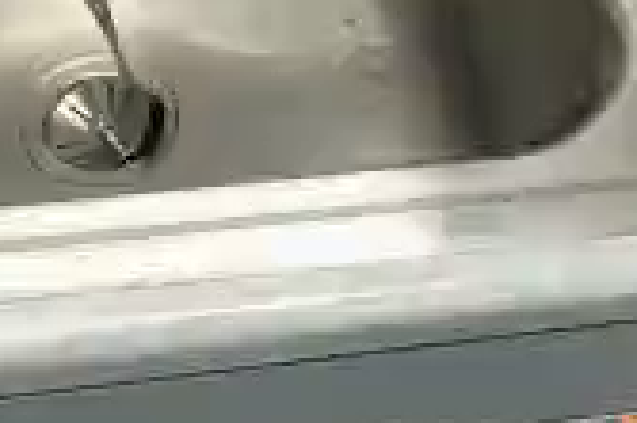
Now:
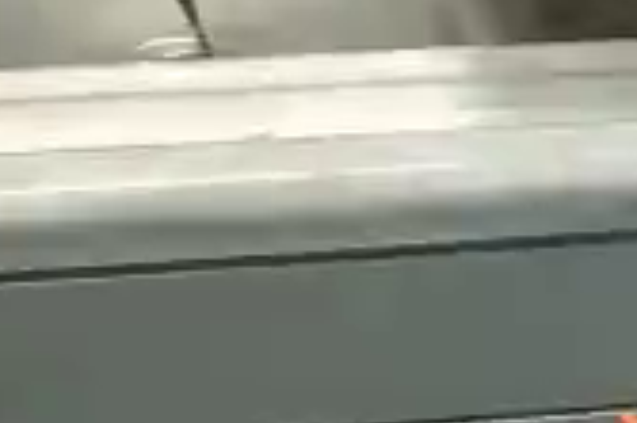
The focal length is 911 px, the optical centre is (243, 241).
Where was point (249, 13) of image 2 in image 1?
[167, 22]
